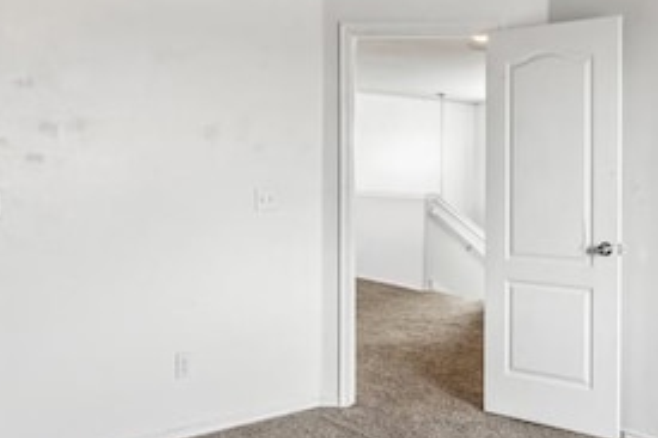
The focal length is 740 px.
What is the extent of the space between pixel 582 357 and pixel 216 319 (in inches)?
68.4

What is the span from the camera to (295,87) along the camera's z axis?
378cm

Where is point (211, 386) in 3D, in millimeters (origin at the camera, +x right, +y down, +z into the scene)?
(-521, 779, 3674)

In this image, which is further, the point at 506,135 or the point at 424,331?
the point at 424,331

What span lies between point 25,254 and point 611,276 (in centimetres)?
248

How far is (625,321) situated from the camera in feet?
10.7

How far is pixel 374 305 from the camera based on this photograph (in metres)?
6.70

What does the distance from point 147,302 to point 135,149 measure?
68cm

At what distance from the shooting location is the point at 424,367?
4.59m

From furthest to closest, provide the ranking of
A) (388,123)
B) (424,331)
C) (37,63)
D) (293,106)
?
1. (388,123)
2. (424,331)
3. (293,106)
4. (37,63)

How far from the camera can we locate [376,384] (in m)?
4.27

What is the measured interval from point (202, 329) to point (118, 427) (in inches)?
20.7

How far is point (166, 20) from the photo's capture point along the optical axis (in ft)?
11.3

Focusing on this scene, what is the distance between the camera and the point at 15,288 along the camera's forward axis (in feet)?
10.5

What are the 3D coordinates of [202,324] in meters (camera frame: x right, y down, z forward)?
(-0.56, 0.48, 3.63)

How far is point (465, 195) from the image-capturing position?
10.1m

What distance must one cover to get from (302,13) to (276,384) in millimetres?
1876

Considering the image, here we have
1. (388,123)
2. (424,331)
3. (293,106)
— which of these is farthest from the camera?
(388,123)

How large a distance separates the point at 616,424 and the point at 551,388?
346mm

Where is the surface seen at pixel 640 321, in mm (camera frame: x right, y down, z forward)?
(1420, 473, 3196)

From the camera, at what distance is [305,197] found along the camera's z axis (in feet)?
12.6

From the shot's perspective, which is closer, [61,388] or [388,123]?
[61,388]

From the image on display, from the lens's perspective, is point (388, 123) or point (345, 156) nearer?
point (345, 156)
